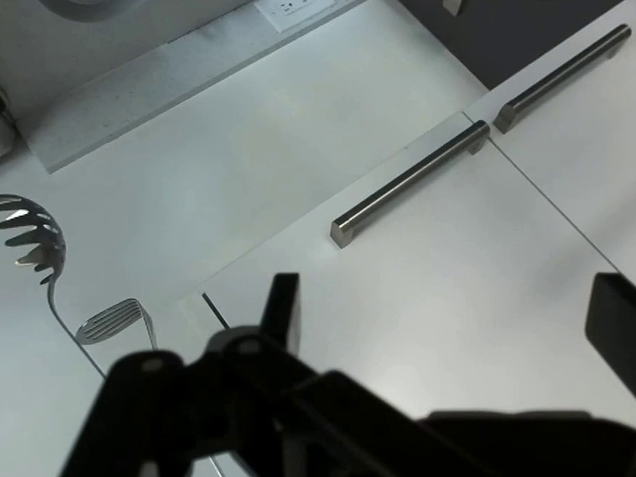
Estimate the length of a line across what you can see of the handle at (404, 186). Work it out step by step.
Actual size ≈ 20.3 cm
Edges: (332, 238), (489, 126)
Size in the image = √((489 - 332)² + (238 - 126)²) = 193 px
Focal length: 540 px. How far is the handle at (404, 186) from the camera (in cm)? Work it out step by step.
Distance = focal length · actual size / size in the image = 540 · 20.3 / 193 = 56.8 cm
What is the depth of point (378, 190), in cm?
52.1
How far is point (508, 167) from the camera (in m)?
0.577
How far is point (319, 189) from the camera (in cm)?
92.9
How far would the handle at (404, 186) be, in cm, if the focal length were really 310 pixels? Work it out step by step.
Distance = focal length · actual size / size in the image = 310 · 20.3 / 193 = 32.6 cm
